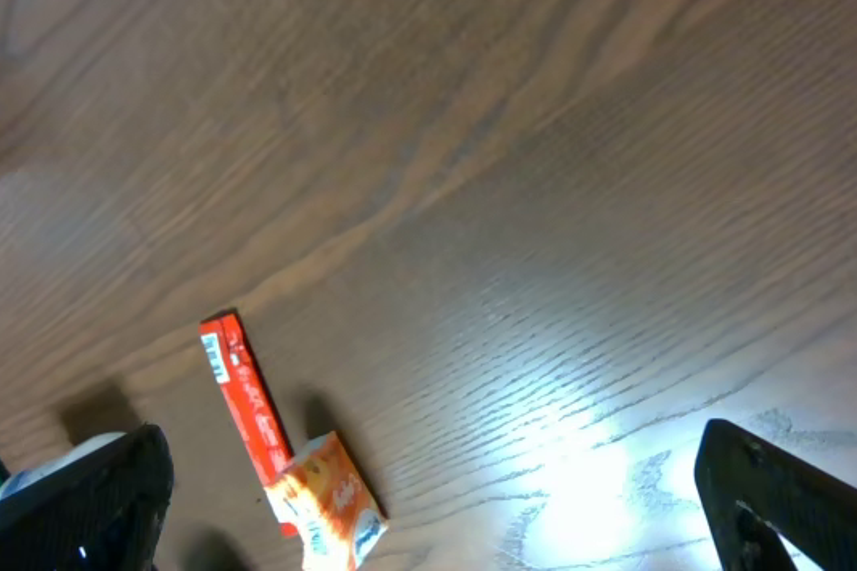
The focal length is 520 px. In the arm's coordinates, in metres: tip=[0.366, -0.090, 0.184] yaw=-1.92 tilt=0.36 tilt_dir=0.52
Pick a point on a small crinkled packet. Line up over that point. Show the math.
Small crinkled packet: at (320, 492)
Where the gripper would land: (529, 276)
Offset right in the picture: about -0.109 m
Offset up in the picture: about -0.125 m
Picture right, in the arm's axes = (cos(yaw), sin(yaw)) = (cos(-1.92), sin(-1.92)) = (-0.342, -0.940)
Picture up, in the arm's axes = (-sin(yaw), cos(yaw)) = (0.940, -0.342)
Move = offset right * picture right + offset up * picture up = -0.109 * (-0.342, -0.940) + (-0.125) * (0.940, -0.342) = (-0.080, 0.145) m
New position = tip + move = (0.366, -0.090) + (-0.080, 0.145) = (0.286, 0.055) m
Length of the move = sqrt((-0.080)^2 + 0.145^2) = 0.166 m
Lined up before the move (within 0.02 m)? 0.166 >= 0.02, so no
